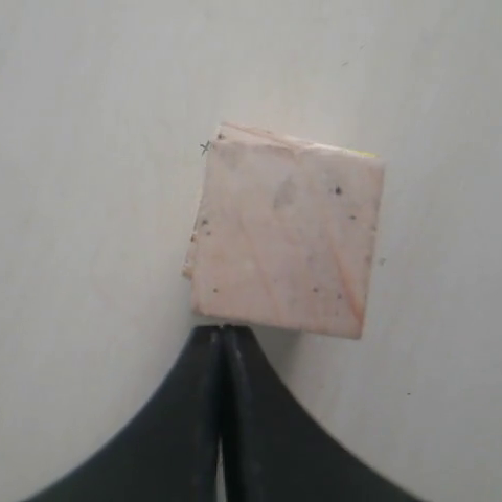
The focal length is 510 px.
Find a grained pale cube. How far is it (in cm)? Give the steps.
Pixel: (279, 256)
Endpoints: (197, 216), (373, 244)
Apparent span = √((373 − 197)² + (244 − 216)²) = 178 px
Actual span ≈ 3.9 cm
Distance from the camera = focal length × actual span / apparent span = 510 × 3.9 / 178 = 11.2 cm
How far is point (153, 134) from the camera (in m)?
0.349
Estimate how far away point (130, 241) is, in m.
0.350
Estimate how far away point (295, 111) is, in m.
0.340
